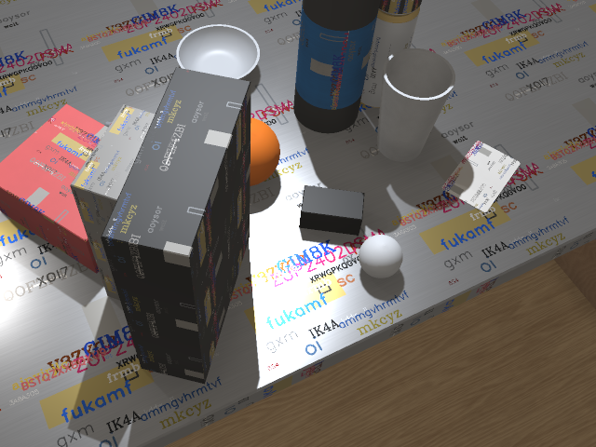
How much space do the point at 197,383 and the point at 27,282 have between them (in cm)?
20.0

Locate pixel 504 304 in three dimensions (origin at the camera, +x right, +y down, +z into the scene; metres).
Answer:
(0.440, 0.172, 1.552)

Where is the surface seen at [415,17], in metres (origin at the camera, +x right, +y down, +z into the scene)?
(0.121, -0.212, 0.742)

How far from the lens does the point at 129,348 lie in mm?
658

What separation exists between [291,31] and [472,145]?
0.897ft

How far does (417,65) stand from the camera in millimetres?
757

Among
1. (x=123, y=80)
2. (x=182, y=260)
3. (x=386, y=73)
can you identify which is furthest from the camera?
(x=123, y=80)

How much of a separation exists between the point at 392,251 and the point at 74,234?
0.30 m

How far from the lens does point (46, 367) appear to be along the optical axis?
0.64 meters

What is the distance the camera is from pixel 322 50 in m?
0.72

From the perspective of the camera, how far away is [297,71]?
778 millimetres

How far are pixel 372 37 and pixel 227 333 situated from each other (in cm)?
33.4

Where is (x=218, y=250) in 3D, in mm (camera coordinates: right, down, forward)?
(-63, 21, 562)

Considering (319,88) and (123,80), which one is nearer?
(319,88)

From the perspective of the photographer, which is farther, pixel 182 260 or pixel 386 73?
pixel 386 73

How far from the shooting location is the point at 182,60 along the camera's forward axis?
84.0cm

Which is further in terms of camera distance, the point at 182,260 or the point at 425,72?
the point at 425,72

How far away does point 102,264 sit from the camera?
0.63 meters

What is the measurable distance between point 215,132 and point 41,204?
0.795 feet

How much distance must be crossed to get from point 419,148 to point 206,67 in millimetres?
275

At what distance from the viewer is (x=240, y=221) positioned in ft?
2.13

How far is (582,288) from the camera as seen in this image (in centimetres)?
157.2

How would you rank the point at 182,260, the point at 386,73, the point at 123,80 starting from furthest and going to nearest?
1. the point at 123,80
2. the point at 386,73
3. the point at 182,260
